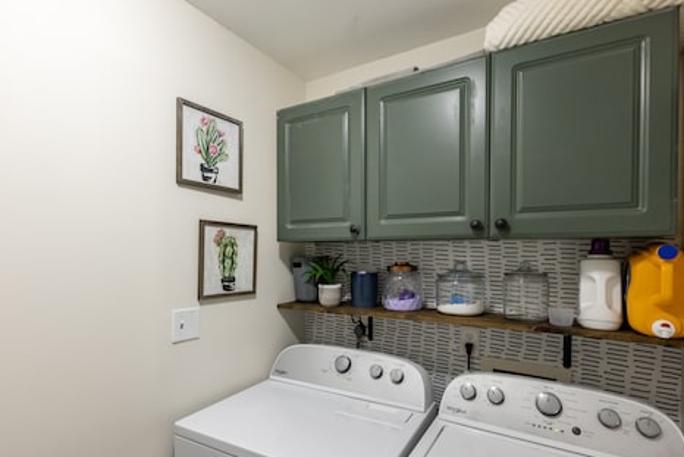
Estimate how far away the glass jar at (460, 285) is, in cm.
153.8
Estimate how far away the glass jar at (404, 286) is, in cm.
163.4
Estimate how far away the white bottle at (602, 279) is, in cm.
117.2
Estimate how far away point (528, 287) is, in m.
1.41
